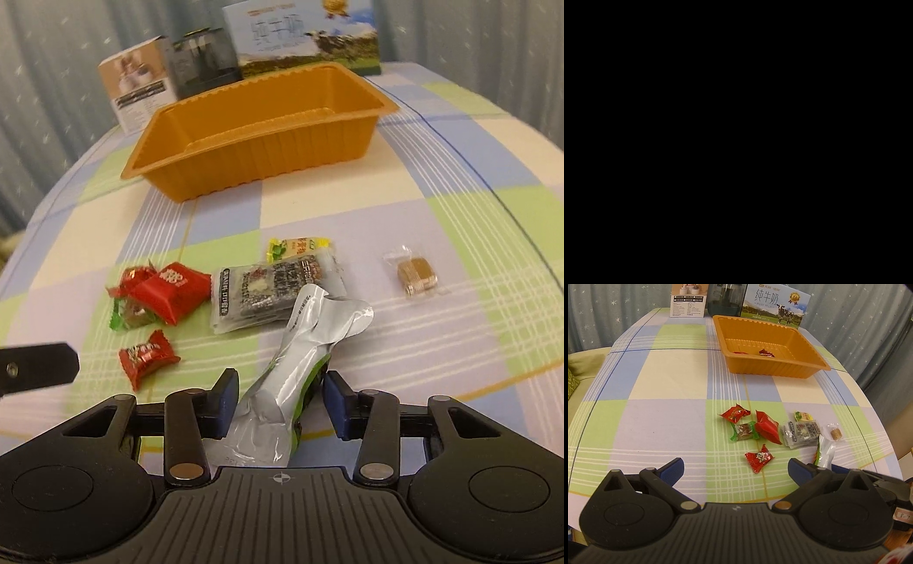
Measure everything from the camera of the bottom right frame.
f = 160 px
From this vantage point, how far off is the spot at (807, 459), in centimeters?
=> 24.4
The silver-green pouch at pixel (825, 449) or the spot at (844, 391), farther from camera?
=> spot at (844, 391)
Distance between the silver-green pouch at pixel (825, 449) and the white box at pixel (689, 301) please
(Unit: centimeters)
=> 62.3
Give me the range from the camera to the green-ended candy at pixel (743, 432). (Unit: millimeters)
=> 235
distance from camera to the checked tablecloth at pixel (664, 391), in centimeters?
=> 26.8
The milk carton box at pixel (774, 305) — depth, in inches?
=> 20.2
